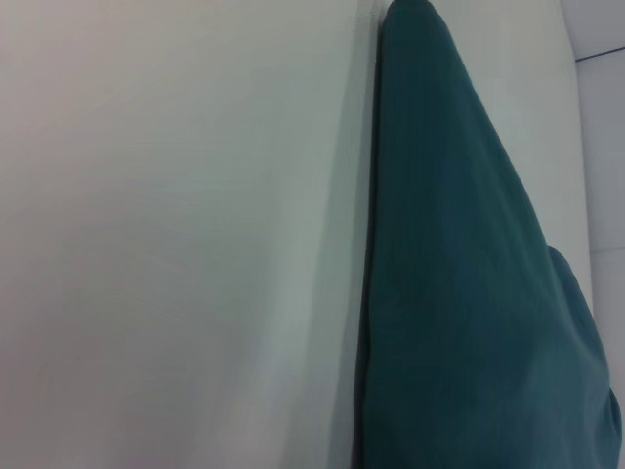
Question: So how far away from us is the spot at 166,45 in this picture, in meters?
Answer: 0.147 m

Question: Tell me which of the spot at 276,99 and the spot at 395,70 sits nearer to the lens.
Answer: the spot at 276,99

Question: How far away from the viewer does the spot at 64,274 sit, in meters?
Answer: 0.114 m

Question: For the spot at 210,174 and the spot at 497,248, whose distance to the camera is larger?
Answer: the spot at 497,248

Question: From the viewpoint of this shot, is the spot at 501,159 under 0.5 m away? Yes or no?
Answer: yes

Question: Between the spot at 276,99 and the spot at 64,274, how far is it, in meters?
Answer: 0.098 m

